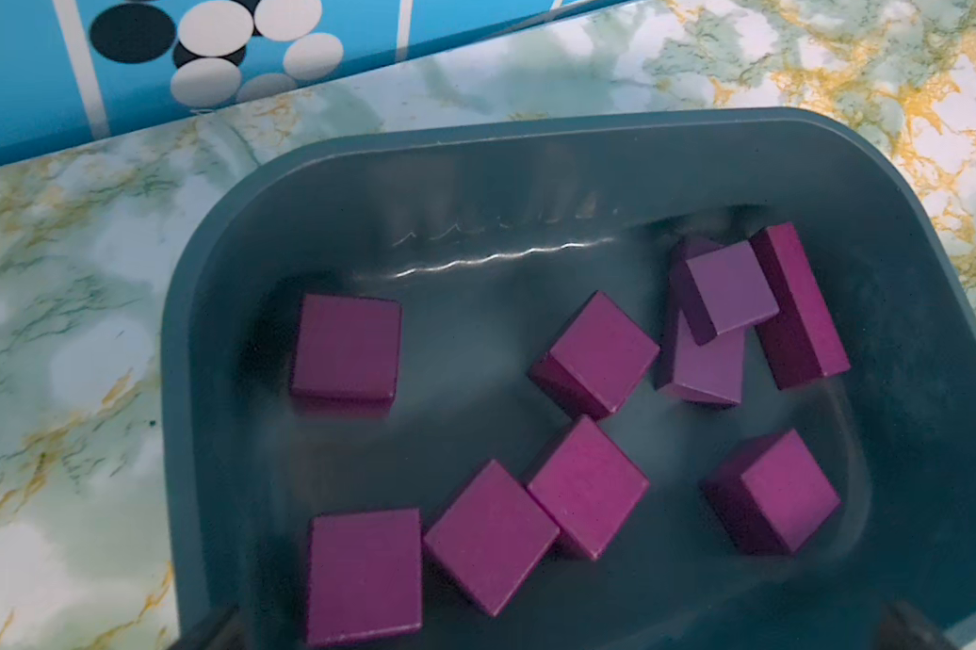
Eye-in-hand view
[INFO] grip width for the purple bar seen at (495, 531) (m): 0.029
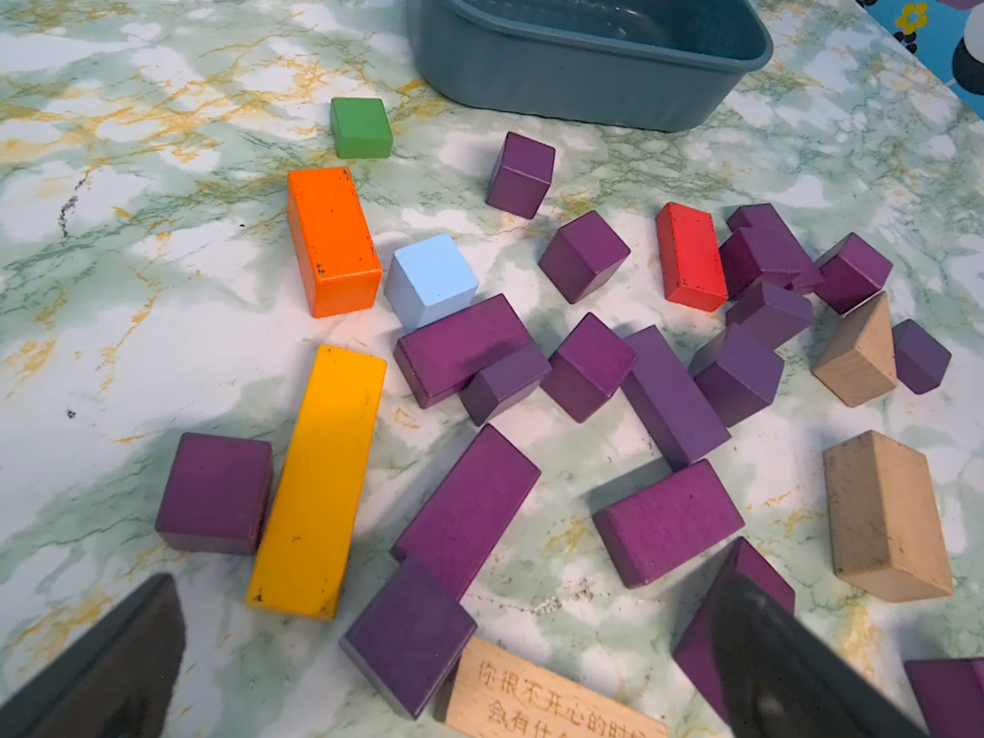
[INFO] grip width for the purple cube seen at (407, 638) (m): 0.031
